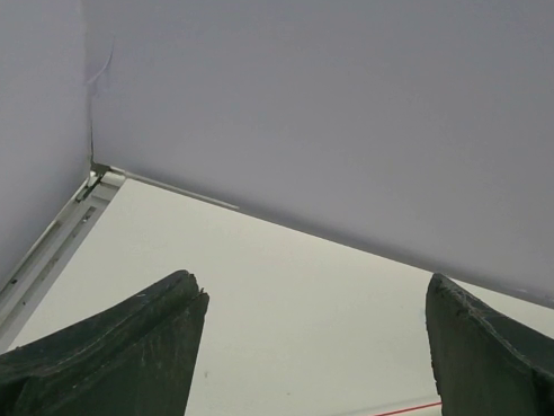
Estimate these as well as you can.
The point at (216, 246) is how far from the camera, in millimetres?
~636 mm

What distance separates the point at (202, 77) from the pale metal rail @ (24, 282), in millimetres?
~304 mm

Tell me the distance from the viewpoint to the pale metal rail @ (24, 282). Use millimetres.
~571 mm

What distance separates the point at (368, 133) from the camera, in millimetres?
~571 mm

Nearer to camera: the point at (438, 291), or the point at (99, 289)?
the point at (438, 291)

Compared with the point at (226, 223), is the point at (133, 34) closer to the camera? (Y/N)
Y

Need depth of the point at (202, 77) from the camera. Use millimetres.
~577 mm

